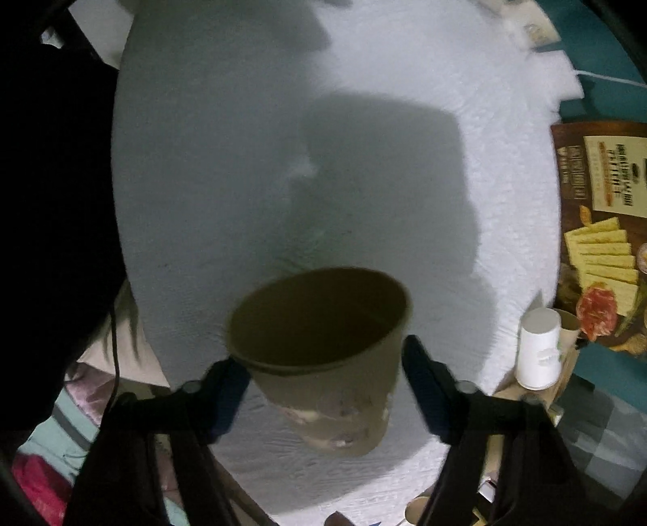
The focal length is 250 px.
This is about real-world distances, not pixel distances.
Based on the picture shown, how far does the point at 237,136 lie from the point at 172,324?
11.5cm

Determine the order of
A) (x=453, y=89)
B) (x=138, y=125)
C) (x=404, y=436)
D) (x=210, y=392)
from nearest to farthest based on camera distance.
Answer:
(x=210, y=392) < (x=138, y=125) < (x=453, y=89) < (x=404, y=436)

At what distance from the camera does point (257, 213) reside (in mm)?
130

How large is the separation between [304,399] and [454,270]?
157mm

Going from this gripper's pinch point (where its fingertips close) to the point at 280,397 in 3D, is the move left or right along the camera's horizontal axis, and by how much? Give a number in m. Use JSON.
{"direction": "left", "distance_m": 0.017}

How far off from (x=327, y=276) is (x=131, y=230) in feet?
0.385

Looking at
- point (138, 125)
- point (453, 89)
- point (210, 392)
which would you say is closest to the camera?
point (210, 392)

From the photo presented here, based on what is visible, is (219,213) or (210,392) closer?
(210,392)

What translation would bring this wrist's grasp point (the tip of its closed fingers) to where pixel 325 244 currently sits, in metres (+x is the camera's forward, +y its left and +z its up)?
(0.015, 0.001, 0.051)

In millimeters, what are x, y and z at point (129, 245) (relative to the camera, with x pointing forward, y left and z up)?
(110, 114, 15)

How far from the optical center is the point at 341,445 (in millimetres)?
97

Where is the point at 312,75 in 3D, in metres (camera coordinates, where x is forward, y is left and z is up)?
(0.123, 0.008, 0.125)

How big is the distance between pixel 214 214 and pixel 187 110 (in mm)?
69

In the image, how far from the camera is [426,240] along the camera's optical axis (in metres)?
0.165

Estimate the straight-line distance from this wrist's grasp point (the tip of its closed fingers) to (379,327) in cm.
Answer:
3.1

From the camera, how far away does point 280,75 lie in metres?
0.117

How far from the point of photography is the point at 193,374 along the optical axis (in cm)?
13.2

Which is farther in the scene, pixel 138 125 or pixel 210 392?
pixel 138 125

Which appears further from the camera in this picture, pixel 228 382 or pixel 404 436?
pixel 404 436

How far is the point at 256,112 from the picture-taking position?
0.391 ft

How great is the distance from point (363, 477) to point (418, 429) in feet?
0.264

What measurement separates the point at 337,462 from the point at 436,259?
197mm

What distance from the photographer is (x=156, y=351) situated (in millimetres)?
123

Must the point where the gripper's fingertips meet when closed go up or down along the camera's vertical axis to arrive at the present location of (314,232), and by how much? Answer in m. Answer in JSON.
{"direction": "up", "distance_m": 0.058}

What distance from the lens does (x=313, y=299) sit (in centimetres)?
12.4

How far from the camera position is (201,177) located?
0.117m

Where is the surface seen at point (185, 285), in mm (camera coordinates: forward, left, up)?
(124, 80, -8)
